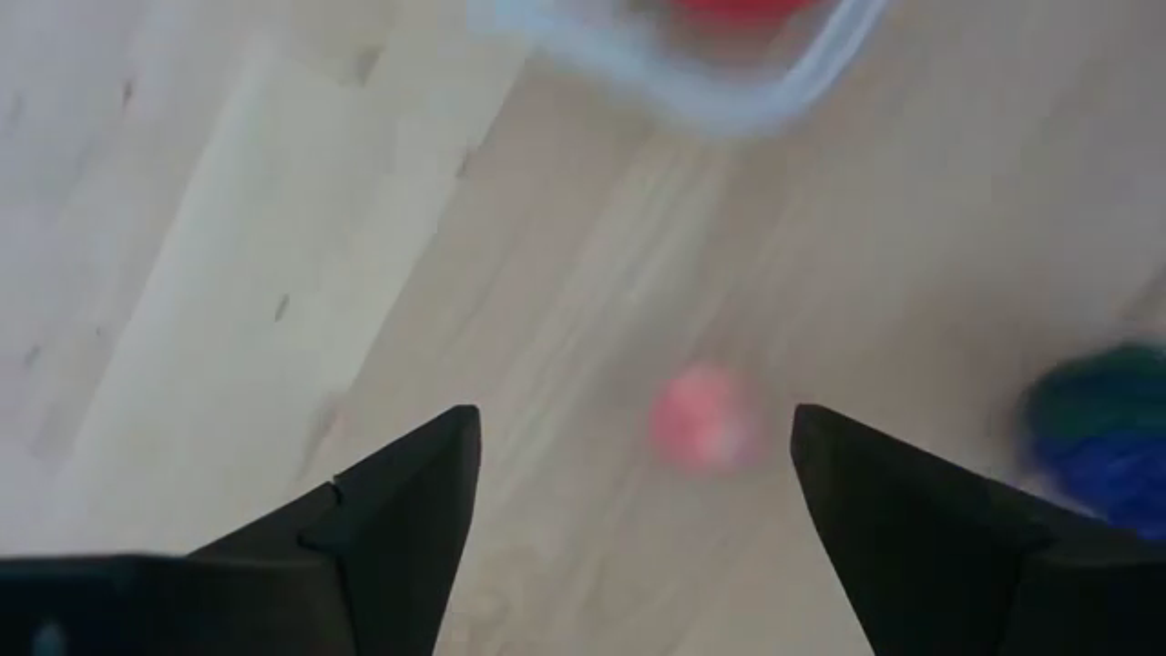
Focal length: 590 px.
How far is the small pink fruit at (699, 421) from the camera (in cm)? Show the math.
Physical size ≈ 3.2 cm
Opposite edges: (699, 367), (699, 469)
Size in the image = 469 − 367 = 102 px
Depth = focal length × physical size ÷ size in the image = 590 × 3.2 ÷ 102 = 18.5 cm
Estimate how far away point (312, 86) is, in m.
0.201
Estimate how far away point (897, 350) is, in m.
0.170
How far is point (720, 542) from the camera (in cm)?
18.5
